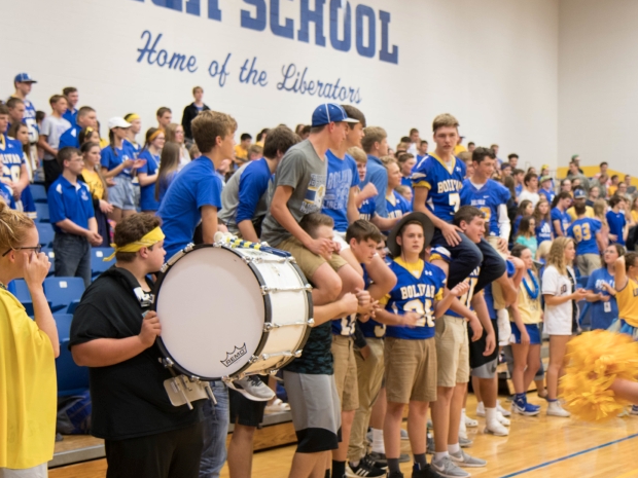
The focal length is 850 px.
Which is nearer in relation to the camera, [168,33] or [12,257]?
[12,257]

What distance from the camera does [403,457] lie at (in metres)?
6.69

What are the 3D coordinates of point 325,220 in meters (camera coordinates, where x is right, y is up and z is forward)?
(0.04, 0.11, 4.89)

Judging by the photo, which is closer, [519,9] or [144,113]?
[144,113]

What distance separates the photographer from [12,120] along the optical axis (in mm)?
9865

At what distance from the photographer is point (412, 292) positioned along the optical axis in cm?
582

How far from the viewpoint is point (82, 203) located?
28.1 feet

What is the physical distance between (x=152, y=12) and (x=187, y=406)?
11.0 metres

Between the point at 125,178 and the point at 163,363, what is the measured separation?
281 inches

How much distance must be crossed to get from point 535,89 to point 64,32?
15.0 meters

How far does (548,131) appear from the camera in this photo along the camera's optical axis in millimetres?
24549

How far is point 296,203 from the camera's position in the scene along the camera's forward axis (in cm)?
499

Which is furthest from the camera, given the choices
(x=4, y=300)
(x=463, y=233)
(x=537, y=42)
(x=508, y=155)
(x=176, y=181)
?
(x=537, y=42)

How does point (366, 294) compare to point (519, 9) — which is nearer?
point (366, 294)

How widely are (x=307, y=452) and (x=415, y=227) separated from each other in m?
1.85

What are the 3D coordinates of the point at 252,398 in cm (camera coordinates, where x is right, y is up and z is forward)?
(-34, -82, 440)

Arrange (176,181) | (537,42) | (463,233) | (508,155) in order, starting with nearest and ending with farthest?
1. (176,181)
2. (463,233)
3. (508,155)
4. (537,42)

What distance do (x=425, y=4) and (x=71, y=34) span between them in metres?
9.58

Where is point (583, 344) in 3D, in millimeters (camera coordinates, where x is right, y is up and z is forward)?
(1005, -402, 3206)

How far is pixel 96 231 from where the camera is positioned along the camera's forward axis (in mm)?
8554

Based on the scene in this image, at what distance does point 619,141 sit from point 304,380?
21344 millimetres

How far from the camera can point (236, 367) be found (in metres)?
3.65

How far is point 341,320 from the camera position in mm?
5323
